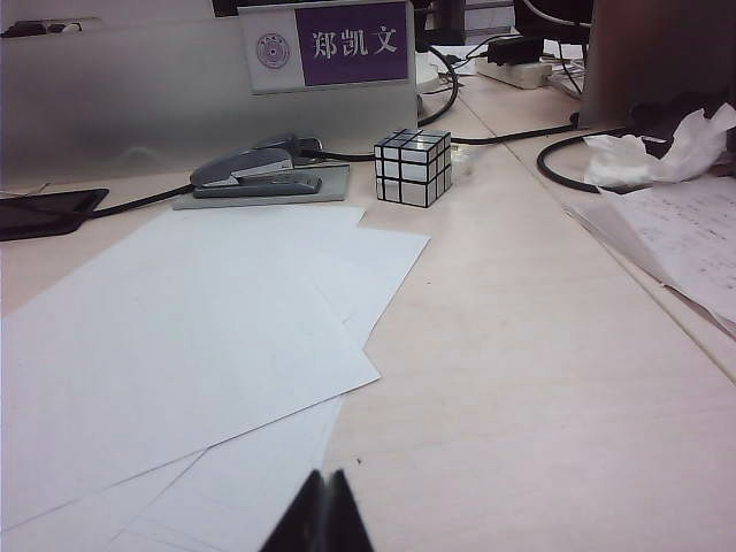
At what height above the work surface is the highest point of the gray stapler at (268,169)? 1.9 inches
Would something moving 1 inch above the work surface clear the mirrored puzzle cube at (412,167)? Nope
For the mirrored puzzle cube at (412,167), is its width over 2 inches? Yep
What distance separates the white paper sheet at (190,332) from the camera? 14.3 inches
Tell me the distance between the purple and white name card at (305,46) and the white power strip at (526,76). 16.3 inches
